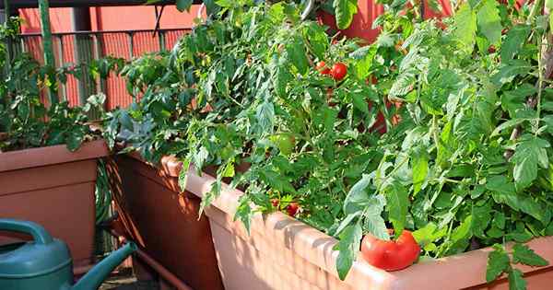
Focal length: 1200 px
In this picture, how far from the camera is the red ripe tomato seen at <391, 251>? Measure in meters. Leave out the unit. 1.73
Is the green tomato leaf seen at <347, 249> set back farther from the camera than point <340, 170>? (yes/no) no
Out of point <195, 41> and point <473, 133>, which is closer in? point <473, 133>
